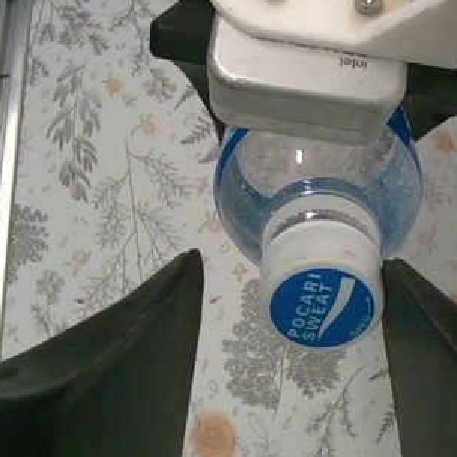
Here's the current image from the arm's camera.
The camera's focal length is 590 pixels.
(1) If this photo were rotated 180 degrees, would the white cap @ (322, 293) end up right of centre?
Solution: No
(2) Scanning this photo from bottom to top, which of the white cap @ (322, 293) or the bottle @ (313, 211) do you reach last?
Solution: The bottle
